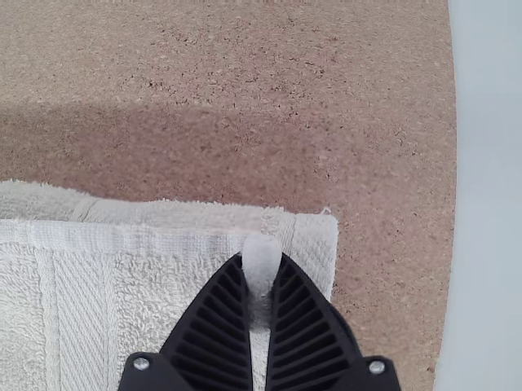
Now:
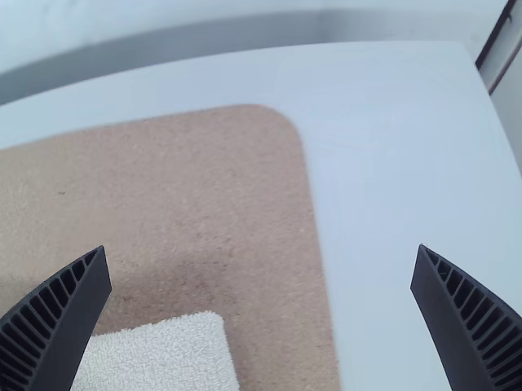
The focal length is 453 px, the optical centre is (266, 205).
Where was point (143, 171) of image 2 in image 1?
out of view
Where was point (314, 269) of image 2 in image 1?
[443, 120]
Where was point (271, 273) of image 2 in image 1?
[384, 104]
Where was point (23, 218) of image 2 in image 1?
out of view
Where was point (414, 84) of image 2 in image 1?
out of view
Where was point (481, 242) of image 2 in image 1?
out of view
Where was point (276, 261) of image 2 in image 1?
[395, 91]
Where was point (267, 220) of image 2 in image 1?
[391, 35]
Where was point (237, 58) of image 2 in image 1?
out of view
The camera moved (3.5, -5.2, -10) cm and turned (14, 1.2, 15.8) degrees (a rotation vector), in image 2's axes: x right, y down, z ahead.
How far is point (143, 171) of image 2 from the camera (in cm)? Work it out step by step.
In image 1: out of view, so can't triangulate
Depth ≈ 31.2 cm
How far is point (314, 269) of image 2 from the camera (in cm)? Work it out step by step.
In image 1: (443, 120)
Lens distortion: too large to triangulate
Depth ≈ 28.5 cm
